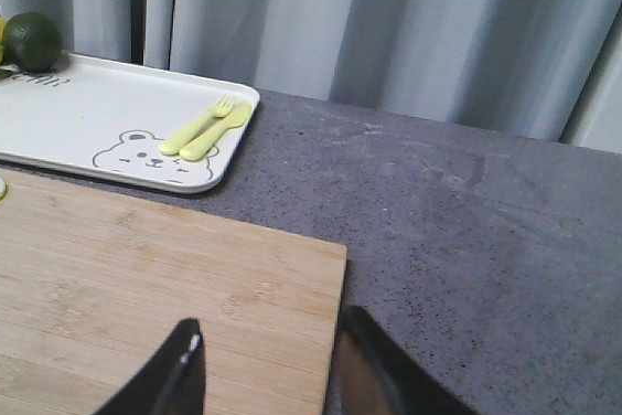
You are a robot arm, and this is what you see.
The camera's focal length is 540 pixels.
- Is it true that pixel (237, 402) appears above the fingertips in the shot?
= no
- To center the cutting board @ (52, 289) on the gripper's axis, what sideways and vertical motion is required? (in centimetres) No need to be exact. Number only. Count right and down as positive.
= -14, 10
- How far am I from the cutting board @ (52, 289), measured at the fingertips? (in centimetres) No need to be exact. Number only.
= 27
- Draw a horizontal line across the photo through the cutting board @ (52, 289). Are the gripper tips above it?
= no
